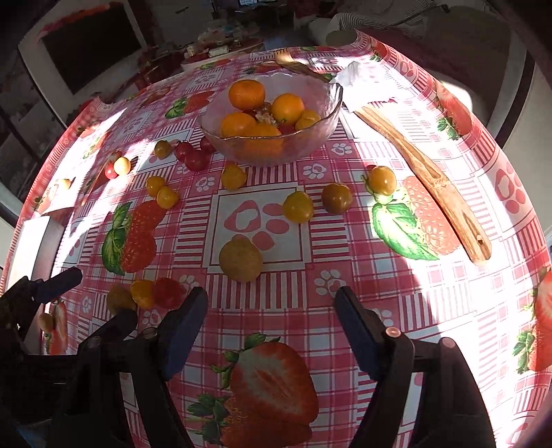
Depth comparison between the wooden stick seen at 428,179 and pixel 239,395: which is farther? The wooden stick seen at 428,179.
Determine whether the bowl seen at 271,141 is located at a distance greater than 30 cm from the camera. No.
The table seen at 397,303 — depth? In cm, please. 11.2 cm.
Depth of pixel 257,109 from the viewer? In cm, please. 18.4 cm.
